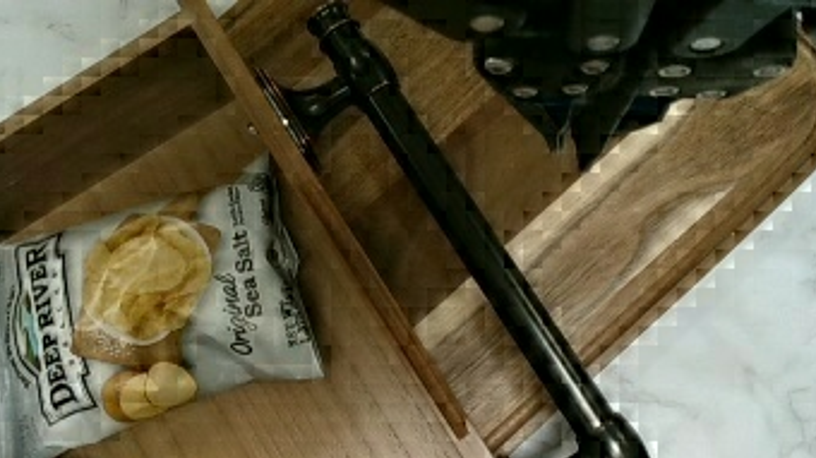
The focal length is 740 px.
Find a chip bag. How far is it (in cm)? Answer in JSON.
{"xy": [142, 312], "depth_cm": 37.7}
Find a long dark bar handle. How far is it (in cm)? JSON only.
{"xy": [610, 442], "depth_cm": 34.7}
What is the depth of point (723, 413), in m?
0.43
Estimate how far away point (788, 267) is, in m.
0.44
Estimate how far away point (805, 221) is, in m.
0.44
